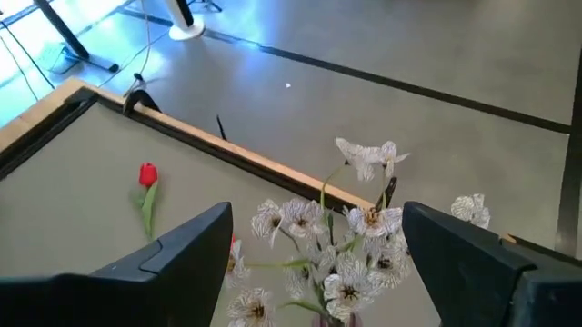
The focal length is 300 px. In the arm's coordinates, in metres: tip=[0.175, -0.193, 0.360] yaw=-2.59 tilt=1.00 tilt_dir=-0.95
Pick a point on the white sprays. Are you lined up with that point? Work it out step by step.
White sprays: pixel (350, 264)
Where the gripper would land if it went straight down: (329, 277)
Offset right in the image ~ 0.013 m
Offset up in the image ~ 0.007 m
Image right, in the arm's axes = (cos(yaw), sin(yaw)) = (cos(-2.59), sin(-2.59)) = (-0.852, -0.524)
Image up, in the arm's axes = (-sin(yaw), cos(yaw)) = (0.524, -0.852)
Move = offset right * image right + offset up * image up = 0.013 * (-0.852, -0.524) + 0.007 * (0.524, -0.852) = (-0.007, -0.013) m
Target = tip + move = (0.175, -0.193) + (-0.007, -0.013) = (0.168, -0.206) m
Distance to move = sqrt((-0.007)**2 + (-0.013)**2) = 0.015 m
Lined up (within 0.02 m)? 0.015 < 0.02, so yes
